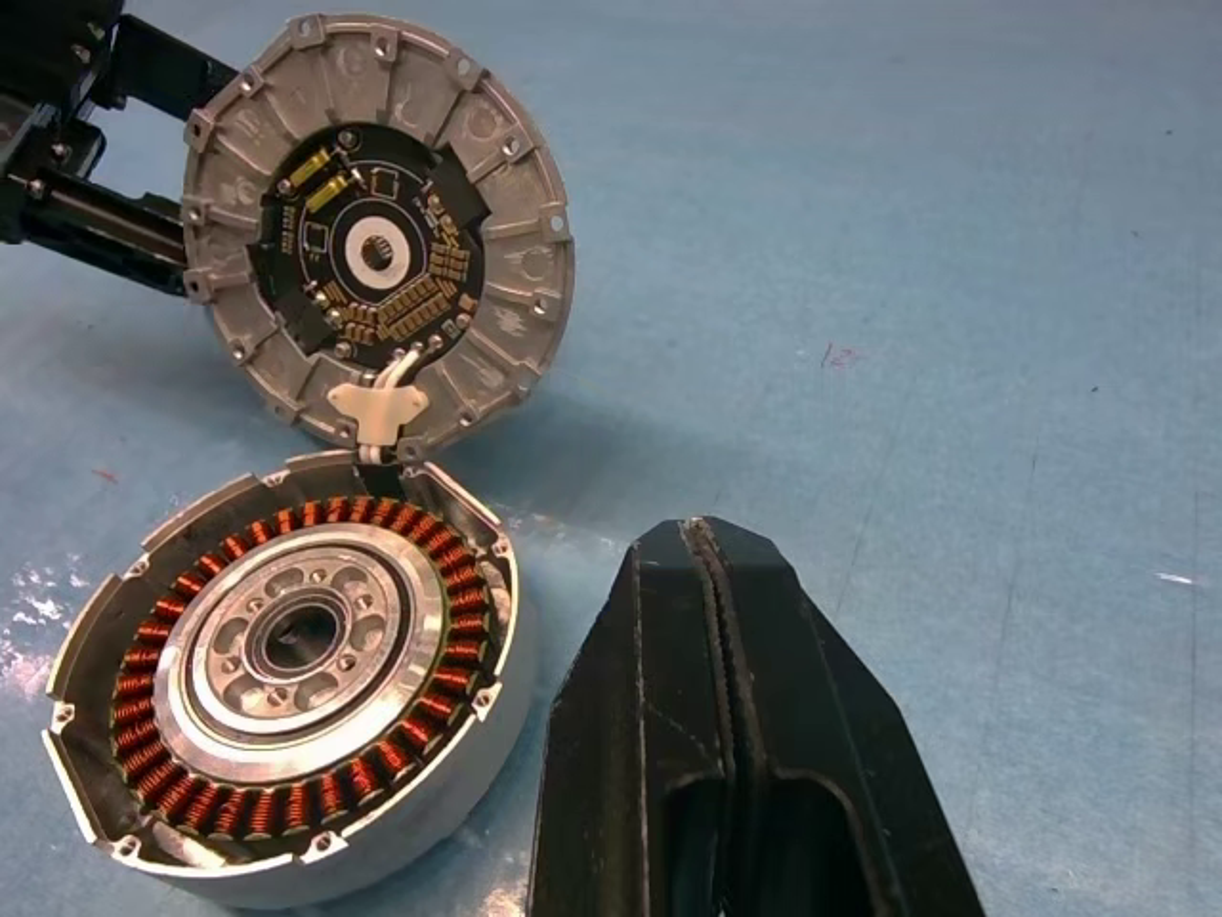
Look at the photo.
will need to grip the lid seen at x=375, y=205, how wide is it
[A] 48 millimeters [B] 87 millimeters
Answer: B
